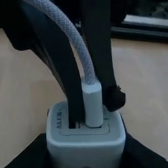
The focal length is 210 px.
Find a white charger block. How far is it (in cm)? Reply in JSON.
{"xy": [86, 148], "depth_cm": 8.2}
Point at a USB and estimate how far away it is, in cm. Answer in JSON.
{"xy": [93, 96], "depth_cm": 8.4}
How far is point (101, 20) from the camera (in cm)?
9.3
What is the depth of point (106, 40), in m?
0.093
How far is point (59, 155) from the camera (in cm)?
8.4
